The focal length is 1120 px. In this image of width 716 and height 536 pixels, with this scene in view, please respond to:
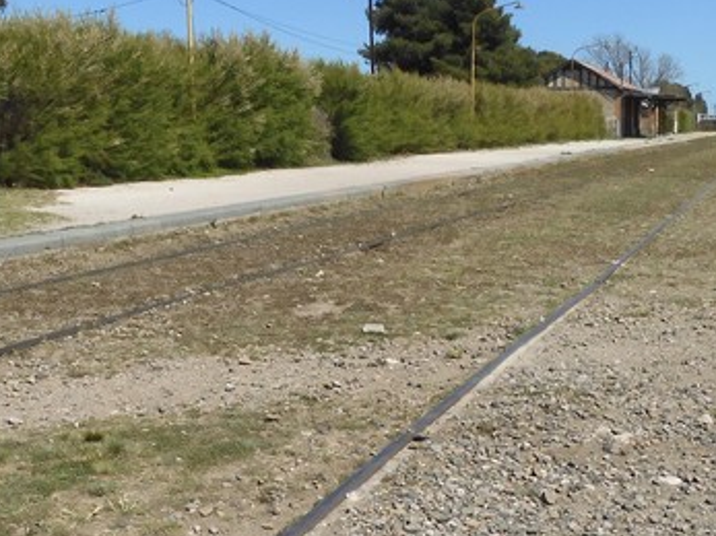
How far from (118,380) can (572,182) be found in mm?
22246

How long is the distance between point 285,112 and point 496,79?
48.0 meters

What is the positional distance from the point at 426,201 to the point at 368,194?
1543mm

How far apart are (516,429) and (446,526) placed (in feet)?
4.67

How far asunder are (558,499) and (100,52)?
18506mm

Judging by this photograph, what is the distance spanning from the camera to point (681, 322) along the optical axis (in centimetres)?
883

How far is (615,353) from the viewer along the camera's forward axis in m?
7.64

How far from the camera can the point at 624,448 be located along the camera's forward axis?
5.46 m

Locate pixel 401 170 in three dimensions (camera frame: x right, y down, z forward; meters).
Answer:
(1.19, -2.77, 31.47)

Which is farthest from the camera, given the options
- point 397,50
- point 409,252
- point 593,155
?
point 397,50

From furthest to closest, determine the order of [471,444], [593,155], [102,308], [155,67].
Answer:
[593,155], [155,67], [102,308], [471,444]

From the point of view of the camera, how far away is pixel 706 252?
43.9 feet

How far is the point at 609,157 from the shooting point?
154ft

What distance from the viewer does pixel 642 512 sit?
4628mm

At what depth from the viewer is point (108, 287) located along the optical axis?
10.4 metres

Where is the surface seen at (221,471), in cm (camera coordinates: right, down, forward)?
(-61, 90, 502)

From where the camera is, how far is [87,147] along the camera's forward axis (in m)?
21.5

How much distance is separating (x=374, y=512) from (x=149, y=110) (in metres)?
19.9

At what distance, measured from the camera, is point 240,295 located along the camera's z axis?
394 inches

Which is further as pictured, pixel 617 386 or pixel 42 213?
pixel 42 213

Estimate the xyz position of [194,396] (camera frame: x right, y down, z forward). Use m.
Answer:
(-0.94, 0.73, 6.38)

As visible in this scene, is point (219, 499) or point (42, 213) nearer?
point (219, 499)

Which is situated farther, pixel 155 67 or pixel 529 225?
pixel 155 67
